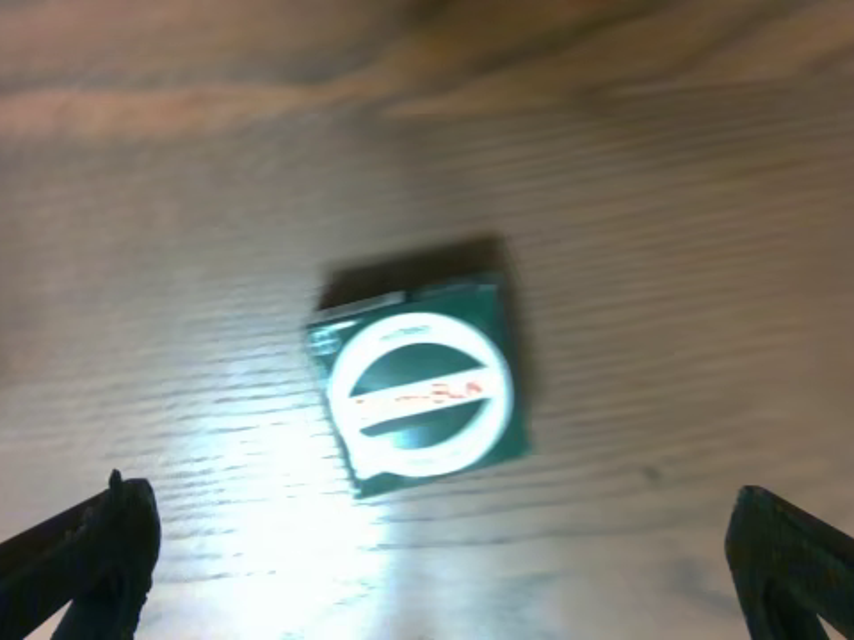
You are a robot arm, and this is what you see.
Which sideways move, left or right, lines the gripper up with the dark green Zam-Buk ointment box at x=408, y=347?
Left
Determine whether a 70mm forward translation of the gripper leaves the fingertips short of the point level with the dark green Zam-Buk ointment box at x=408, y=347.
Yes
